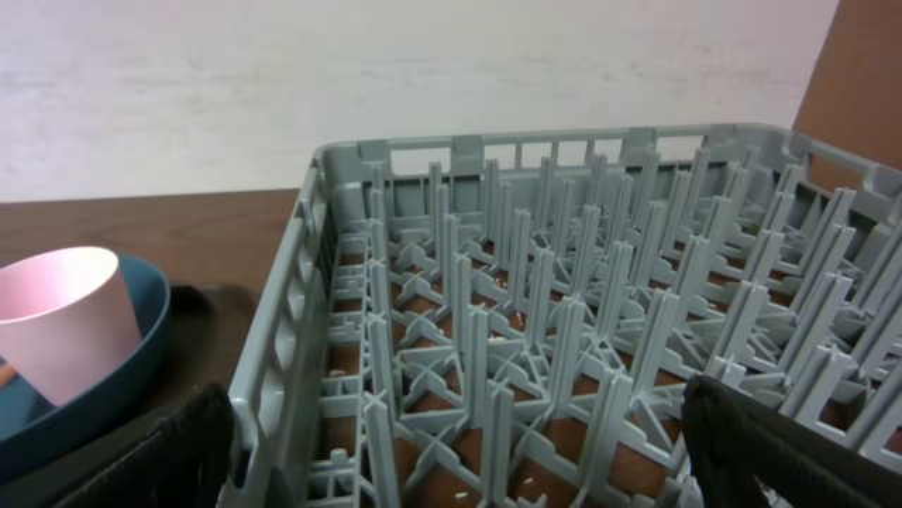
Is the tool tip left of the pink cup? No
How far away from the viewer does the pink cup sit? The z-distance from the camera to the pink cup is 25.3 centimetres.
